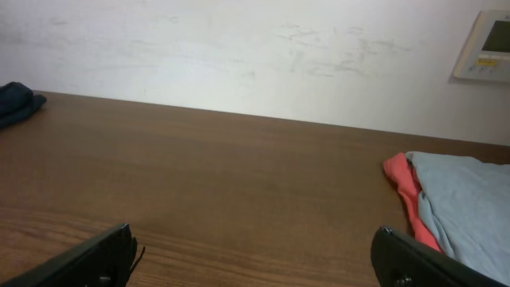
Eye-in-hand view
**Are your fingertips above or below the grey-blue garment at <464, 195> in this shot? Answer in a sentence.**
In the shot, the fingertips are below the grey-blue garment at <464, 195>.

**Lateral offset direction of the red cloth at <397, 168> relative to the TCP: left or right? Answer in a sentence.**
That's right.

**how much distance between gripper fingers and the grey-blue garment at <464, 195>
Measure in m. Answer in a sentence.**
Distance is 0.401 metres.

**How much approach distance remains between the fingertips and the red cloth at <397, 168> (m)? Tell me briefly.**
Estimated 0.293 metres.

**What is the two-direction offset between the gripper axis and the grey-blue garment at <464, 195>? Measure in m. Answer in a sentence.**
Go 0.297 metres to the right and 0.146 metres down.

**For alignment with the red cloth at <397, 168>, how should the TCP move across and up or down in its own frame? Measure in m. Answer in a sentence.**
Aligning the claw with the red cloth at <397, 168> in the gripper's own frame takes 0.233 metres to the right and 0.141 metres down.

